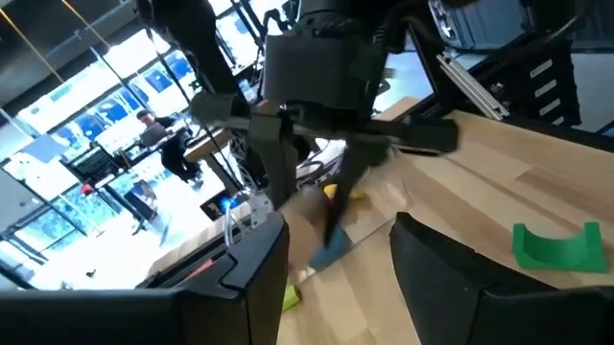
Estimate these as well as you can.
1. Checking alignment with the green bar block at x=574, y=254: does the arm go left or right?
Right.
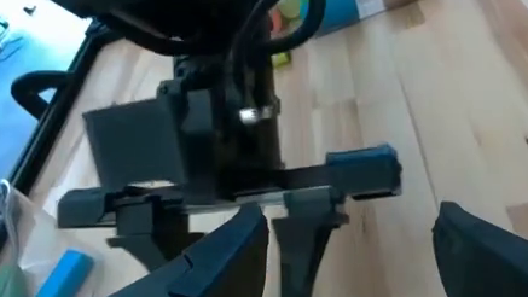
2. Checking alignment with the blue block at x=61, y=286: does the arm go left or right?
Left.
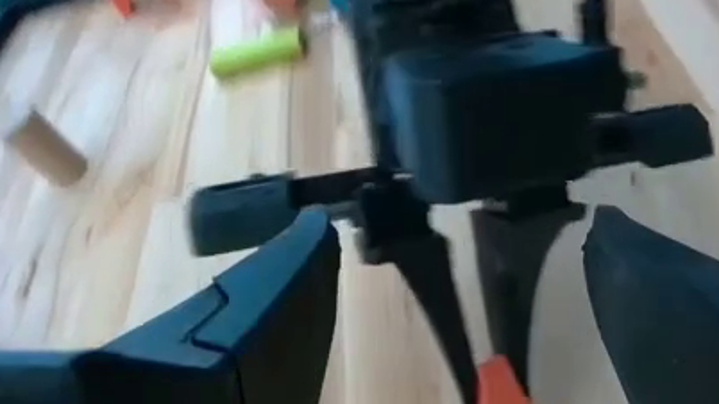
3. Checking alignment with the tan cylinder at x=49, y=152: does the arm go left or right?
Left.
